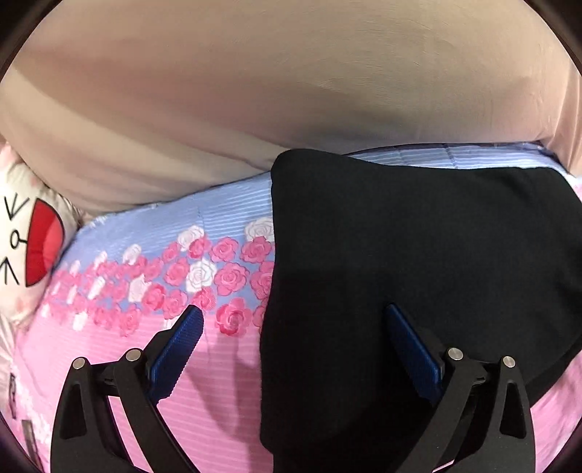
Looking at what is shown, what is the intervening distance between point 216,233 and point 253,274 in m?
0.08

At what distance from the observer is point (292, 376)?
0.09m

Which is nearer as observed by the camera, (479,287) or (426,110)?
(479,287)

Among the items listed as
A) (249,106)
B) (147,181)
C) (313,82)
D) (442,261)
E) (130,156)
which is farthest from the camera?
(147,181)

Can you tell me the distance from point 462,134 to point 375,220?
0.20m

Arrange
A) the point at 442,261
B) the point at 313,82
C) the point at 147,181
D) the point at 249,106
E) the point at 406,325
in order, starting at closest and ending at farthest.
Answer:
the point at 406,325 < the point at 442,261 < the point at 313,82 < the point at 249,106 < the point at 147,181

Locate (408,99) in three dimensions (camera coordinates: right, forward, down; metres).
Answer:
(0.100, 0.144, -0.123)

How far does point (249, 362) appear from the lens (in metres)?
0.14

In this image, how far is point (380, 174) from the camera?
148 millimetres

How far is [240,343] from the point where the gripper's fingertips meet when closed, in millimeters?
53

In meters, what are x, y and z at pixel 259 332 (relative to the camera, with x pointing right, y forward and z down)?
(-0.023, 0.149, 0.062)

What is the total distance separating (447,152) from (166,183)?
0.38 m

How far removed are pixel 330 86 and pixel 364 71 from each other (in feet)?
0.10

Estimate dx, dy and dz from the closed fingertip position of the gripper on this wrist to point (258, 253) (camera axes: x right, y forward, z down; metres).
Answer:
(-0.030, 0.070, -0.026)

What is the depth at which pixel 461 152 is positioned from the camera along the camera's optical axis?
0.715 feet

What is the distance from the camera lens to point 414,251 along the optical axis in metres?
0.12

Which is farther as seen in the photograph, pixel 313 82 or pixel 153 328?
pixel 153 328

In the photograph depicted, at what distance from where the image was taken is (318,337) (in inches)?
4.04

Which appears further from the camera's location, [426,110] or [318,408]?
[426,110]

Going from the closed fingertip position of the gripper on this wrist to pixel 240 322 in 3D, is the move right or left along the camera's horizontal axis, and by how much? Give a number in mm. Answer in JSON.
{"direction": "left", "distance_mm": 38}

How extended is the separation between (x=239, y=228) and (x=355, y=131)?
153 mm

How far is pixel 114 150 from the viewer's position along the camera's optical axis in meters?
0.20

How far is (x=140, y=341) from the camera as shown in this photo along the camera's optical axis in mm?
158

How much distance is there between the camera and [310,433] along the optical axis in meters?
0.07

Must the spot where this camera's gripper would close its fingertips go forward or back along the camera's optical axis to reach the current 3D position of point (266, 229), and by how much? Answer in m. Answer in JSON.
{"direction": "forward", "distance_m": 0.089}

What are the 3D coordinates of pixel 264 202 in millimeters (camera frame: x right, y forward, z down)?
(-30, 247, -46)

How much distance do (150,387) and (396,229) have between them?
14.7 centimetres
